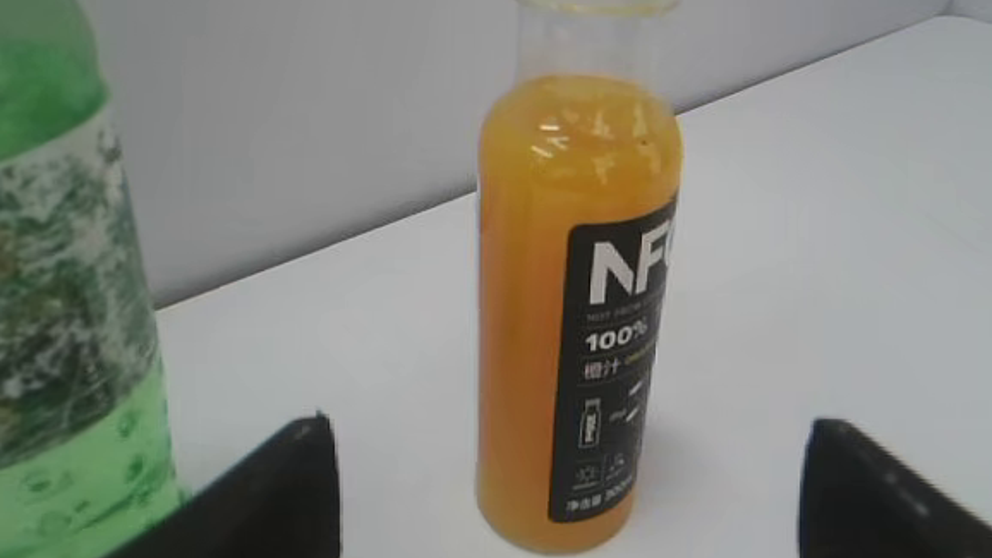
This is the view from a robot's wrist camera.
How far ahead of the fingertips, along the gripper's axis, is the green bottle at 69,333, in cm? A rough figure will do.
3 cm along the approach axis.
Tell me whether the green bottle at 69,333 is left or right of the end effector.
Looks like left.
